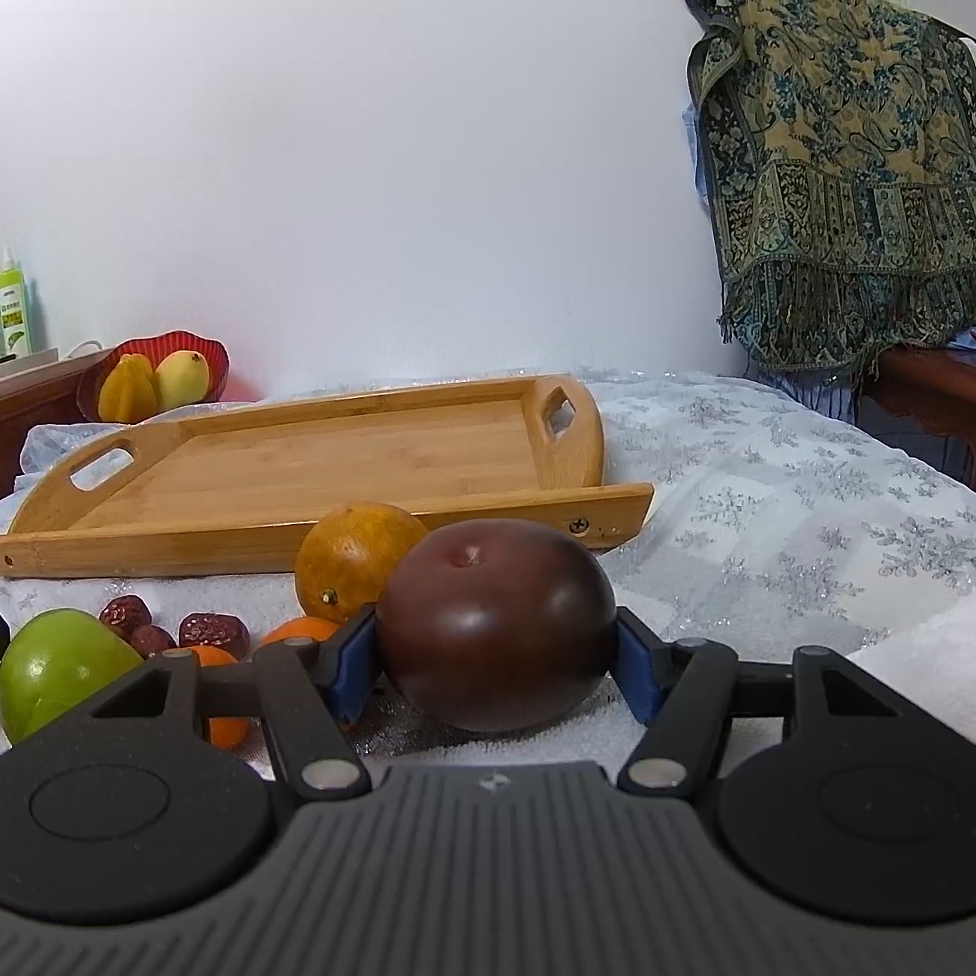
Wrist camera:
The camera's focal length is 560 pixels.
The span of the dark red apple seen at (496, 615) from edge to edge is 5.5 centimeters.
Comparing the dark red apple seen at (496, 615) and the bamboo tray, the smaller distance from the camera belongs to the dark red apple.
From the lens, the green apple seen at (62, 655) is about 12.2 centimeters away.
